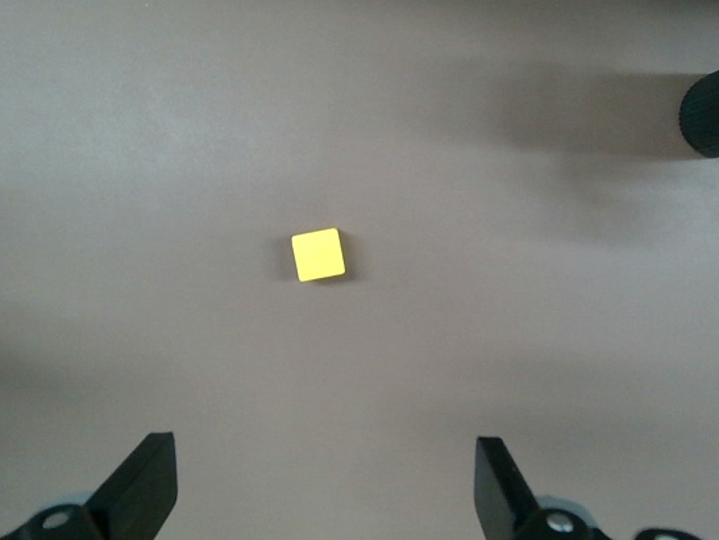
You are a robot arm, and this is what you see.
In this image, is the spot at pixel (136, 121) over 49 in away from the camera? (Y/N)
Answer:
N
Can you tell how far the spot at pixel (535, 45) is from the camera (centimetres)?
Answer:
57
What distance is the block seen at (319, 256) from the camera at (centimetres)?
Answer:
55
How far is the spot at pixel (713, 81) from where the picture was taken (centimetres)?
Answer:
52
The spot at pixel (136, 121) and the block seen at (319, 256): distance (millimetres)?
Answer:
264
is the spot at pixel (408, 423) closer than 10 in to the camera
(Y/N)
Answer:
N
